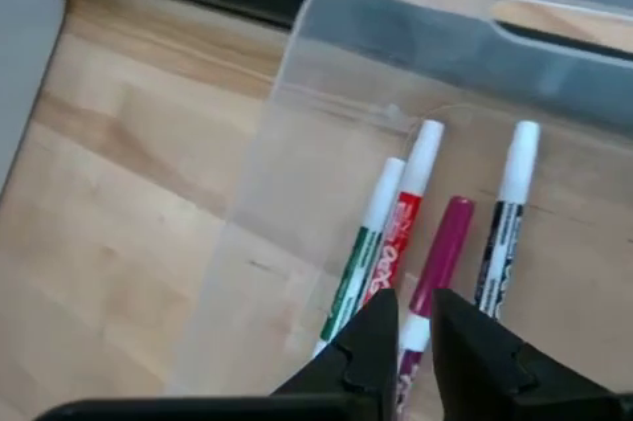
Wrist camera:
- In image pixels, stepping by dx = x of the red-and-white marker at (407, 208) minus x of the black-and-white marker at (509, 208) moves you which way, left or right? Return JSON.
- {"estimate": "left"}
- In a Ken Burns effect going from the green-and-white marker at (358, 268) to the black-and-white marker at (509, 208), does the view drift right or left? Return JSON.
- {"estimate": "right"}
